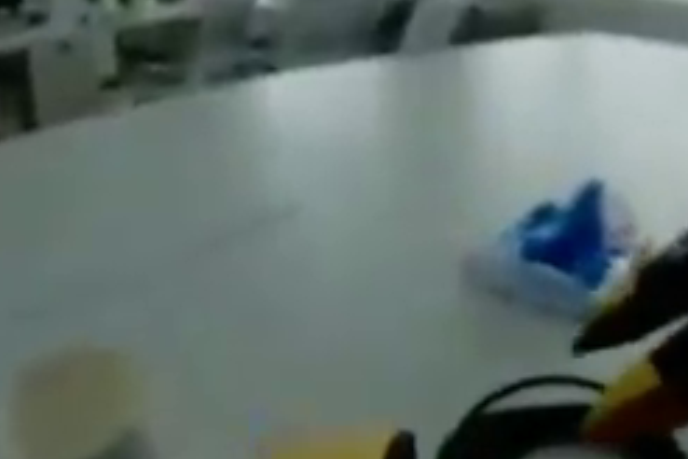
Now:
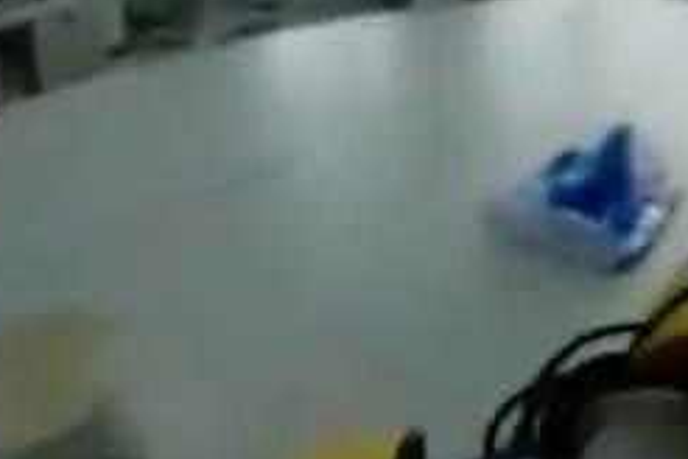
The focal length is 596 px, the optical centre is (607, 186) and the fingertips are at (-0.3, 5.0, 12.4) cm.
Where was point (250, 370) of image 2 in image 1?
[250, 405]
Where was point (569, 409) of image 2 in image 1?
[535, 444]
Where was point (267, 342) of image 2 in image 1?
[265, 380]
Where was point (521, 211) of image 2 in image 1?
[499, 263]
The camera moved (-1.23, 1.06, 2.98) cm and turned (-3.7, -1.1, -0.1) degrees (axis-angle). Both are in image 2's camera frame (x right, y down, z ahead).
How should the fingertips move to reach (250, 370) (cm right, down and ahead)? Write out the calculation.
In image 1: (250, 405)
Lens distortion: too large to triangulate
Depth by eye ≈ 23.3 cm
Right of the camera ≈ -16.8 cm
Down from the camera ≈ 8.7 cm
Offset = (right, down, depth) - fingertips = (-16.8, 8.7, 23.3) - (-0.3, 5.0, 12.4) = (-16.5, 3.7, 10.9) cm
Would closing now pinch that exact spot? no
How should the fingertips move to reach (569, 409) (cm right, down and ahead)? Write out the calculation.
In image 1: (535, 444)
Lens distortion: too large to triangulate
Depth by eye ≈ 23.3 cm
Right of the camera ≈ -1.6 cm
Down from the camera ≈ 9.2 cm
Offset = (right, down, depth) - fingertips = (-1.6, 9.2, 23.3) - (-0.3, 5.0, 12.4) = (-1.3, 4.2, 10.9) cm
Would closing now pinch that exact spot? no
